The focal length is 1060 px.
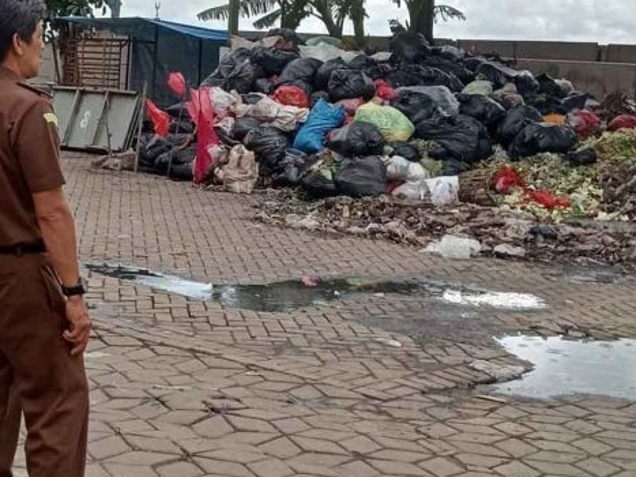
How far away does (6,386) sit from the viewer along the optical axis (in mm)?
3159

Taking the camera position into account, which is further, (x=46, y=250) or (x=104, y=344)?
(x=104, y=344)

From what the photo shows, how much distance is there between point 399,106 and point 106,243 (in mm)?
6097

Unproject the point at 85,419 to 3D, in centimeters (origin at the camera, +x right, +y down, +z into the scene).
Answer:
(-68, 53, 307)

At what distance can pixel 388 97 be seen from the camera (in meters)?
14.5

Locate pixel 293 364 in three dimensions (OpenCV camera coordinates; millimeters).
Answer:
(-126, 645, 5397)

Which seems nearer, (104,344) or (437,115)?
(104,344)

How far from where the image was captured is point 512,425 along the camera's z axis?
4.61 m

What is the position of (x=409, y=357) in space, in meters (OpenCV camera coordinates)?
(0.49, 0.64, 5.69)

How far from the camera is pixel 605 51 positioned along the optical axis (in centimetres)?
2030

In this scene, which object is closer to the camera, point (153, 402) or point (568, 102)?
point (153, 402)

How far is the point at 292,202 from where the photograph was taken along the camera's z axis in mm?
12107

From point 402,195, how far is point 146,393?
302 inches

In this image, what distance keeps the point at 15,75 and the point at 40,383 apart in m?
0.87

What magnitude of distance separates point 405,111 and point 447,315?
24.0 feet

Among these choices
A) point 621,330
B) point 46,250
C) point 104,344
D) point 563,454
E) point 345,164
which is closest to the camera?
point 46,250

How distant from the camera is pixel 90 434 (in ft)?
13.6

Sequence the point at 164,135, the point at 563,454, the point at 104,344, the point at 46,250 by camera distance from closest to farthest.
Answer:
the point at 46,250 → the point at 563,454 → the point at 104,344 → the point at 164,135

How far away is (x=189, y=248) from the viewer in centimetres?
880

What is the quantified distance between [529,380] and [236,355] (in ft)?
4.96

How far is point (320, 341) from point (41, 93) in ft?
10.7

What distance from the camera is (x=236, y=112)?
567 inches

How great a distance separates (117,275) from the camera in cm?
753
